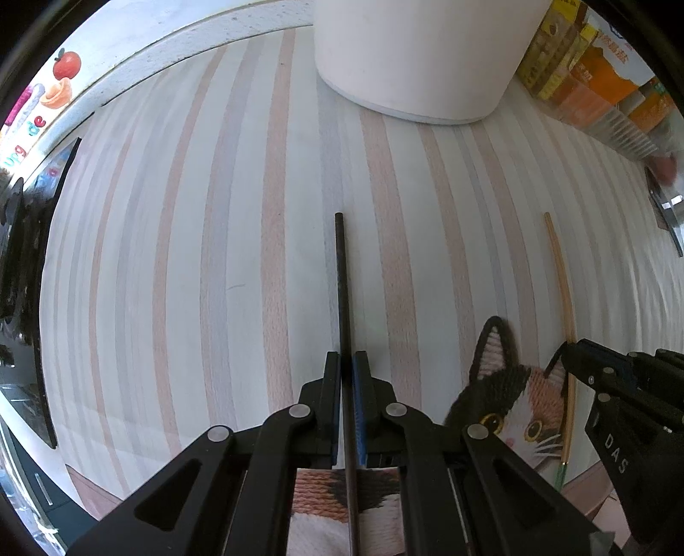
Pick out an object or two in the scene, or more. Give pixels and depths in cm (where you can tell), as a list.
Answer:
- striped cloth [213,256]: 13.6 cm
- large white tub [419,56]

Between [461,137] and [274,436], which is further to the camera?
[461,137]

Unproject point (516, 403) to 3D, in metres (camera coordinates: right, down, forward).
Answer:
(0.106, 0.069, 0.123)

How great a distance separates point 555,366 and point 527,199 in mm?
115

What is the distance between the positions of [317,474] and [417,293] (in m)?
0.114

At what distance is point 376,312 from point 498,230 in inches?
3.66

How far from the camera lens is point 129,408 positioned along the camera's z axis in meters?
0.123

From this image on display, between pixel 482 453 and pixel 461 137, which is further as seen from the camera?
pixel 461 137

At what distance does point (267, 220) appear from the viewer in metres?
0.138

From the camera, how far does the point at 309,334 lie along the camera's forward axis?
13.1 cm

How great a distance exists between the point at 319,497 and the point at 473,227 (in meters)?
0.182

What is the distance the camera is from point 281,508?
0.042 metres

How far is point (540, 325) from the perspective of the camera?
131 mm

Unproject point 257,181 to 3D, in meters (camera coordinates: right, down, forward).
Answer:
(-0.050, -0.064, 0.141)

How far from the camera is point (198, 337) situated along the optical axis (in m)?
0.130

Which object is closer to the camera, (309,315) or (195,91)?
(309,315)

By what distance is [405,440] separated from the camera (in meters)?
0.065

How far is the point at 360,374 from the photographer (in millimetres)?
100
